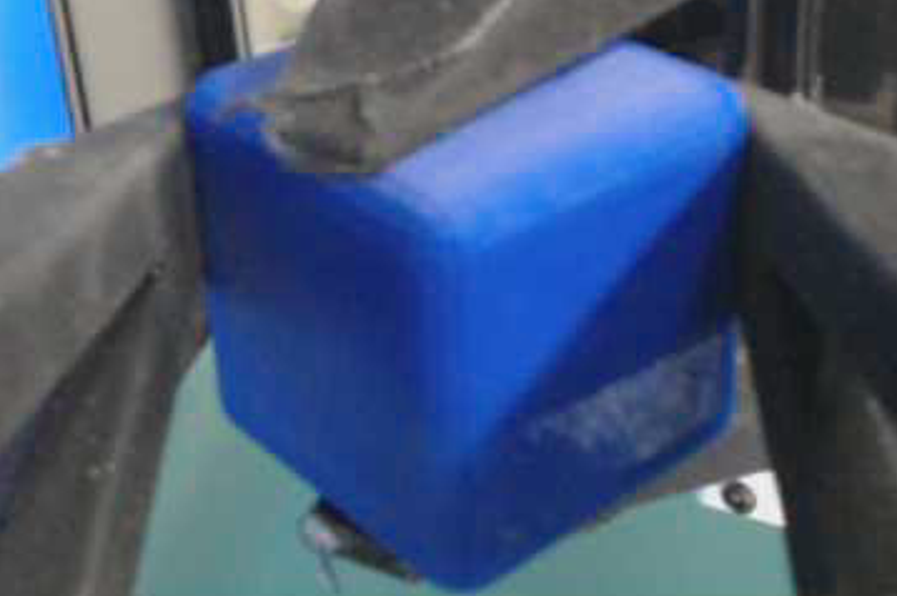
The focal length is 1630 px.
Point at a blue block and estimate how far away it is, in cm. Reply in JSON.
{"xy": [479, 339], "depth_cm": 12.9}
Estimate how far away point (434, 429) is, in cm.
13.1
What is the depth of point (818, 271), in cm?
12.6
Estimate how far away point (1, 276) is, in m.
0.105
